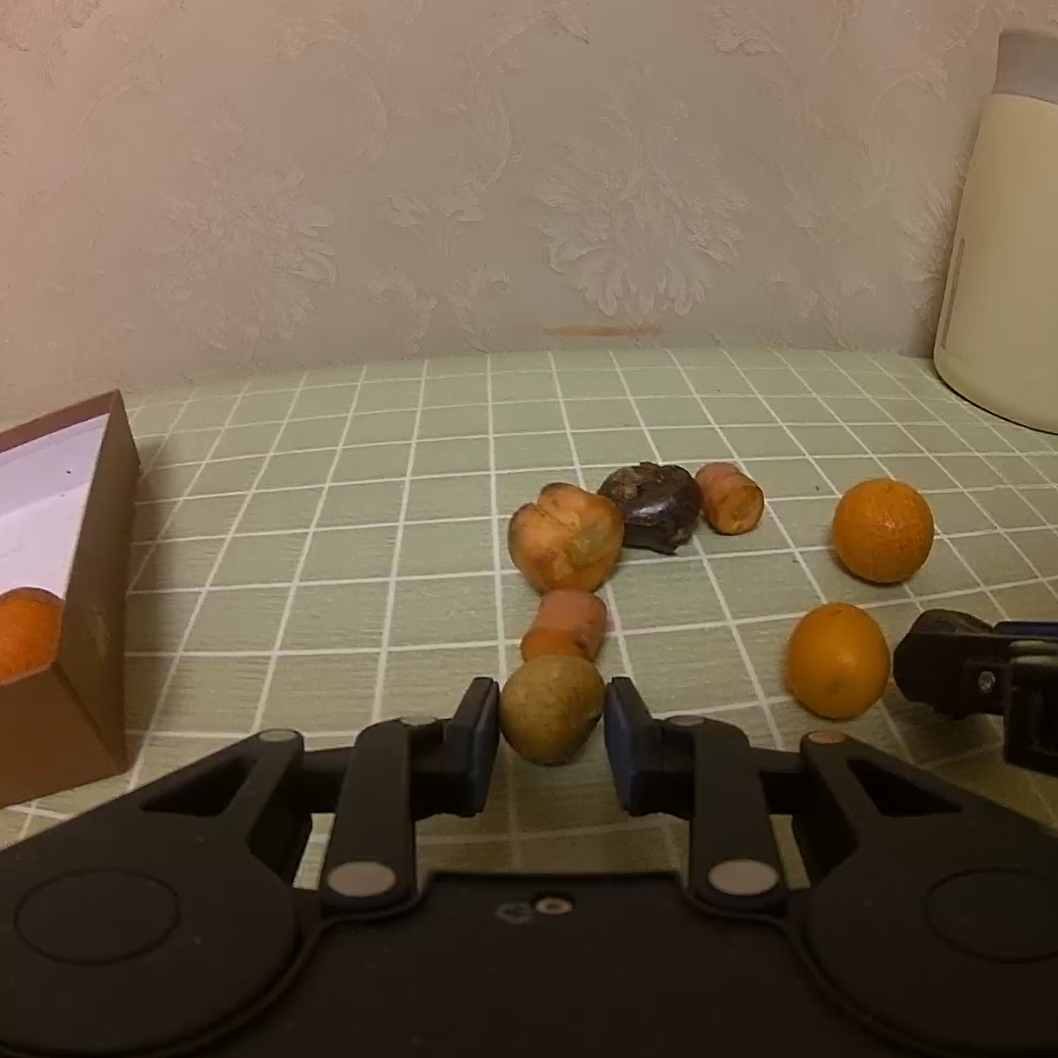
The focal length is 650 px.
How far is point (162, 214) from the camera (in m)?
0.322
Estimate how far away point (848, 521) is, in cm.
21.2
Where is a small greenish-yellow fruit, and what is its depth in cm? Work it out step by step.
Pixel: (553, 697)
Endpoints: (552, 654), (552, 764)
Span in pixels = 764 - 654 = 110 px
Real span ~ 2.6 cm
Distance from the camera = focal length * real span / span in pixels = 650 * 2.6 / 110 = 15.4 cm
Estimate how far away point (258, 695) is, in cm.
17.9
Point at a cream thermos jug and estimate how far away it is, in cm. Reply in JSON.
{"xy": [1055, 199], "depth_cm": 25.2}
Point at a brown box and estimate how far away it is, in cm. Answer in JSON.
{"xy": [31, 505], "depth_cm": 26.0}
